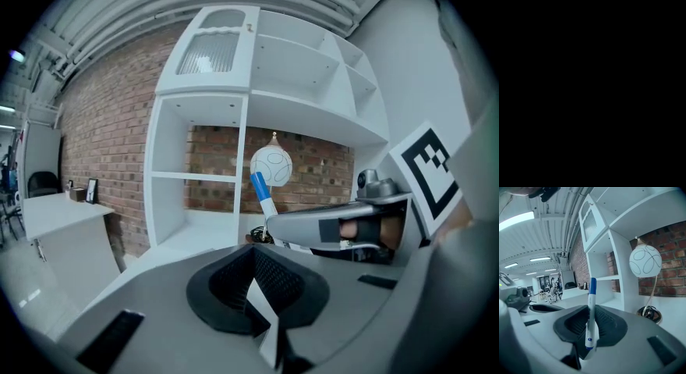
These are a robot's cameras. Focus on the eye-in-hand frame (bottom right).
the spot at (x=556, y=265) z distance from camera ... 364.8 centimeters.
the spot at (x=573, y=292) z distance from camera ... 131.7 centimeters.
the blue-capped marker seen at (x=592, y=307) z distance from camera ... 10.7 centimeters.
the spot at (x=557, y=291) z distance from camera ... 317.9 centimeters.
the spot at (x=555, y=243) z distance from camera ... 194.8 centimeters.
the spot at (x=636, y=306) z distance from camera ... 31.7 centimeters.
